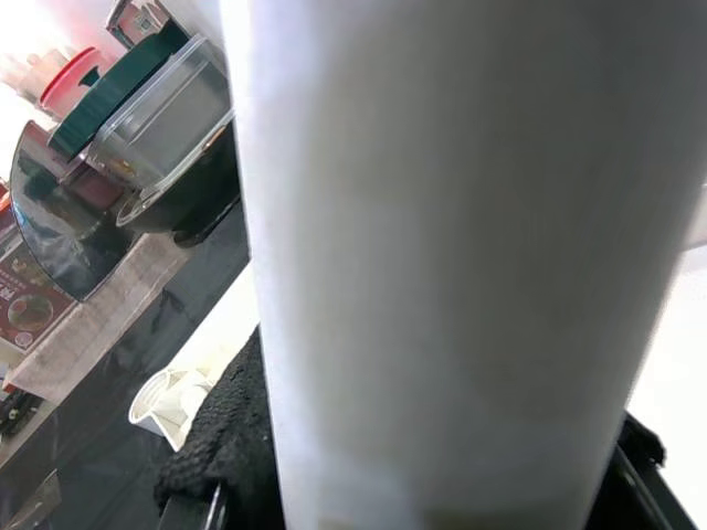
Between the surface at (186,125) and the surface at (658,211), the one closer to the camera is the surface at (658,211).
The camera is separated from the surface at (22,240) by 102.6 cm.
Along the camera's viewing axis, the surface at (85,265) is 108.5 cm out.
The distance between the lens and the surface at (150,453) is 42.9 cm.
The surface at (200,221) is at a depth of 94.5 cm.
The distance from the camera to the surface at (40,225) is 104.0 cm.
